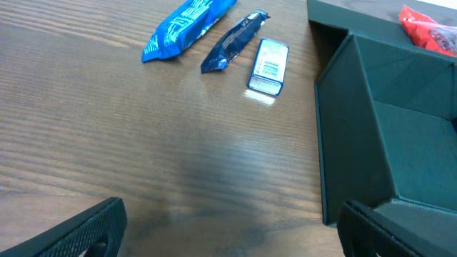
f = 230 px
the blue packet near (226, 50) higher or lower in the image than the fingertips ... higher
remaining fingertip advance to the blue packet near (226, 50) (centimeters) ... 21.1
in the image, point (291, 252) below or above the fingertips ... below
